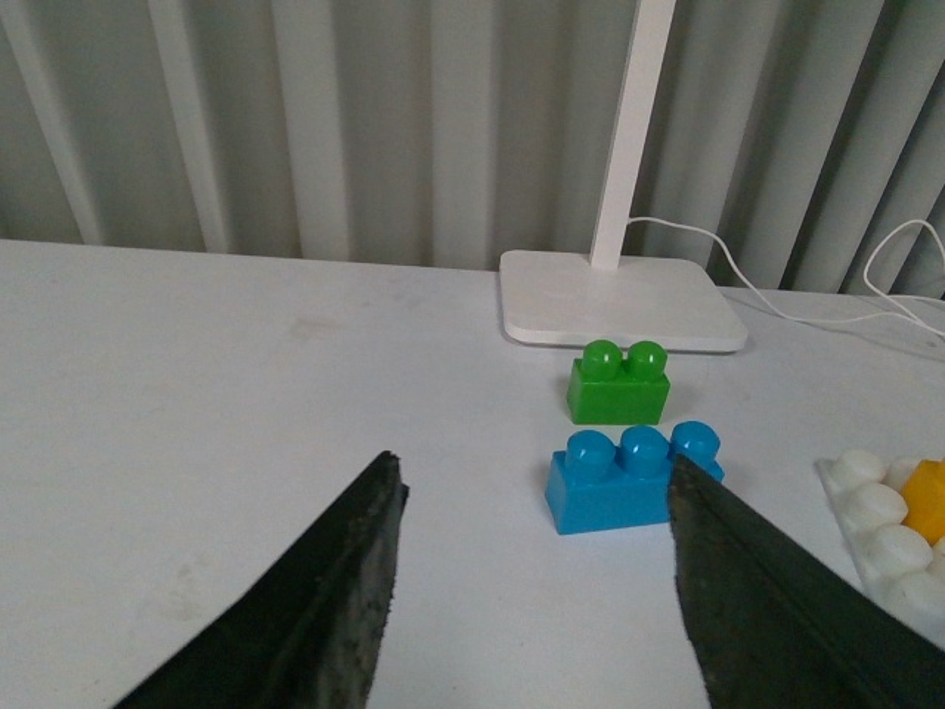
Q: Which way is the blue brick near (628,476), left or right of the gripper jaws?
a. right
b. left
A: a. right
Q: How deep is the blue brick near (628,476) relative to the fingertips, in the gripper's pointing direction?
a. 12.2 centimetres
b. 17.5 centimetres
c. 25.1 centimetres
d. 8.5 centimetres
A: b. 17.5 centimetres
